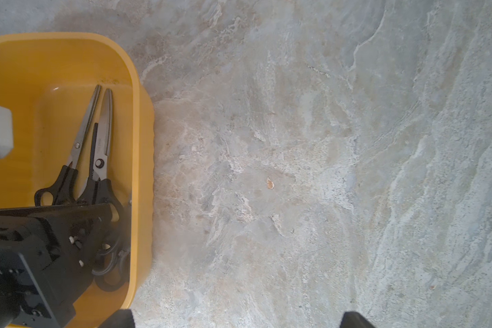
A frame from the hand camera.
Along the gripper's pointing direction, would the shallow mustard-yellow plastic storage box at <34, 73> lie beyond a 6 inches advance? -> yes
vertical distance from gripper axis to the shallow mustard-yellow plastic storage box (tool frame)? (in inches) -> up by 3.3
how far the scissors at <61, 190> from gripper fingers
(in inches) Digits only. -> 10.4
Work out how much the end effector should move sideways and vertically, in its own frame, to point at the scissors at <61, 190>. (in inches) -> left by 7.9 and down by 1.1
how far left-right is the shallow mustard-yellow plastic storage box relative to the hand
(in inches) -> left by 8.5
